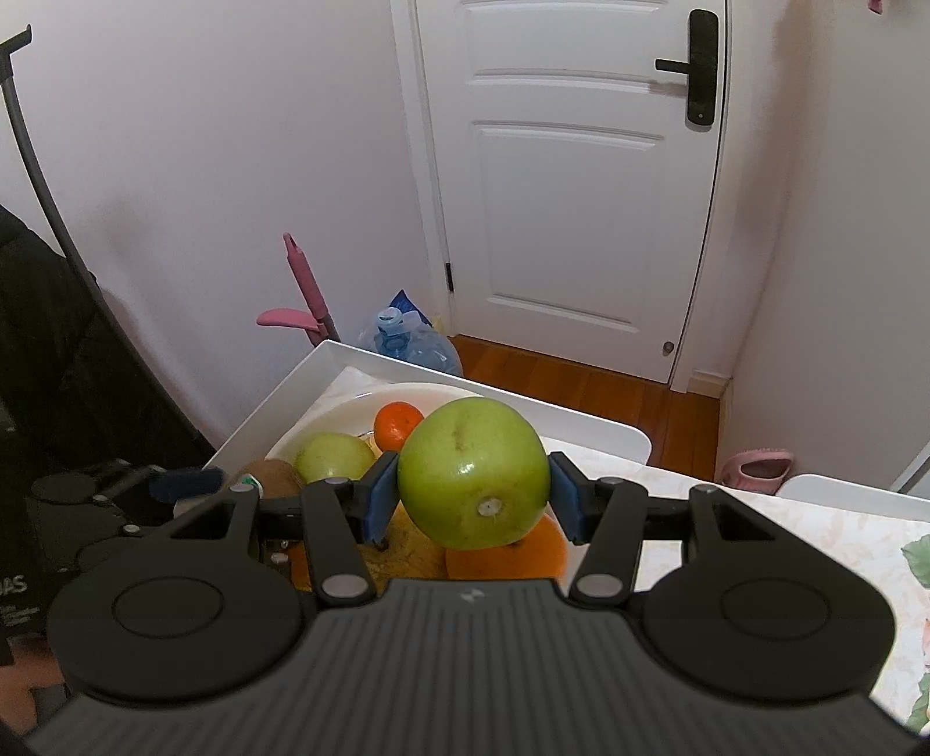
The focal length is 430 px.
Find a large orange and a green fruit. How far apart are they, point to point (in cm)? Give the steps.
Large orange: at (540, 555), depth ≈ 17.5 cm
Green fruit: at (472, 468), depth ≈ 11.2 cm
Offset in the image plane ≈ 6.4 cm
Depth offset = 17.5 - 11.2 = 6.3 cm
Total distance = √(offset in the image plane² + depth offset²) = √(6.4² + 6.3²) = 9.0 cm
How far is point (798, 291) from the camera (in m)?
0.672
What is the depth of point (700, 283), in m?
1.016
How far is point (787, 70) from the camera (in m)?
0.566
